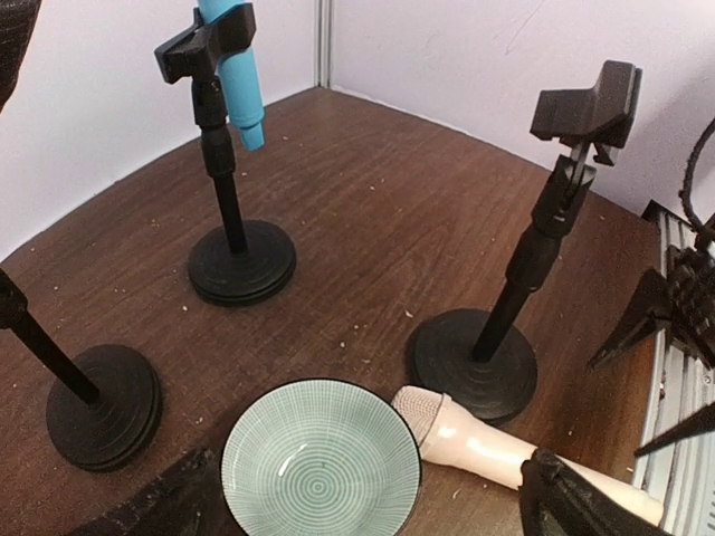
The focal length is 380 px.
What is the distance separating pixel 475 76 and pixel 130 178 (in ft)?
1.942

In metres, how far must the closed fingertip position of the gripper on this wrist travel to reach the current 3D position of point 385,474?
0.134

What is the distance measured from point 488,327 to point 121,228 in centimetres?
42.1

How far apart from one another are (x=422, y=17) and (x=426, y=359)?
60.6cm

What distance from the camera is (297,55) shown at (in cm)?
66.9

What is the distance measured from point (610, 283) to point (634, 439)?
0.193 m

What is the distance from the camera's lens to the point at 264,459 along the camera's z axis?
7.98 inches

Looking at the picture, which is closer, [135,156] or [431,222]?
[431,222]

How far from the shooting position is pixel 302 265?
36.6 centimetres

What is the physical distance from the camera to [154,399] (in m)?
0.248

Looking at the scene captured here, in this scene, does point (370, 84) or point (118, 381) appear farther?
point (370, 84)

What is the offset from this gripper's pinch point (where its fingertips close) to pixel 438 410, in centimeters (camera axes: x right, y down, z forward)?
(4.4, 3.0, 13.1)

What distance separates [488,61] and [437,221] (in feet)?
1.167

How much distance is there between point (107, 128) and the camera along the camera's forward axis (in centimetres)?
43.2

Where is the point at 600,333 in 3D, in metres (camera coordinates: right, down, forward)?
(0.237, 0.055, 0.330)

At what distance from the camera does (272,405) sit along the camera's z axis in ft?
0.698

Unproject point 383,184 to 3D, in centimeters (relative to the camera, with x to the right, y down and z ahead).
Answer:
(2.1, -12.1, 47.0)

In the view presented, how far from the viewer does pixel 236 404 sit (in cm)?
26.5

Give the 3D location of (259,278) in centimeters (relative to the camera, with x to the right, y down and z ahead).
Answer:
(-9.7, -0.1, 33.1)

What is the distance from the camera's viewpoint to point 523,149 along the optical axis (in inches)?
24.02

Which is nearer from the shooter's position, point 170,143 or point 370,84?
point 170,143

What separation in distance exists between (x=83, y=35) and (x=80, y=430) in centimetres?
47.9

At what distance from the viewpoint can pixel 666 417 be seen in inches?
10.45

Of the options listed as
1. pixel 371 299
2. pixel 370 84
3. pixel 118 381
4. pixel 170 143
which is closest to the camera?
pixel 118 381

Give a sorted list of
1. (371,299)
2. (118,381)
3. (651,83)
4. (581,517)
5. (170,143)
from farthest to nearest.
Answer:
(170,143) → (651,83) → (371,299) → (118,381) → (581,517)

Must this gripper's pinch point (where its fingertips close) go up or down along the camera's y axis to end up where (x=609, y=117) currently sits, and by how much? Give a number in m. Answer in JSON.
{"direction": "up", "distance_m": 0.116}

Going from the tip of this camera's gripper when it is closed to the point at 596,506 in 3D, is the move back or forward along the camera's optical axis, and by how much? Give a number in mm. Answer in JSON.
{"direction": "back", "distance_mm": 34}
